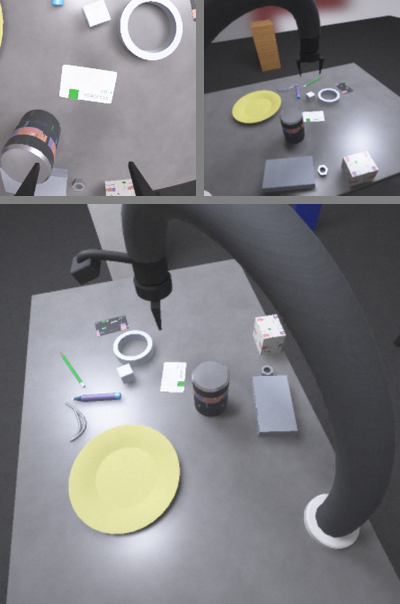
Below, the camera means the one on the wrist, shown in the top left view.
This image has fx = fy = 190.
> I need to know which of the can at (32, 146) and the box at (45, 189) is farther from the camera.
The box
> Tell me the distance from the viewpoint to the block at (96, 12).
23.3 cm
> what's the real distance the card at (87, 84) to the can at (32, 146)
13.2 cm
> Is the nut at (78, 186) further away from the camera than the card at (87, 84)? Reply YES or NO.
YES
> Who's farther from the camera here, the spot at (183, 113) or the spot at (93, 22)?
The spot at (183, 113)
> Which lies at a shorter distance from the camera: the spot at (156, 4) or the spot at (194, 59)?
The spot at (156, 4)
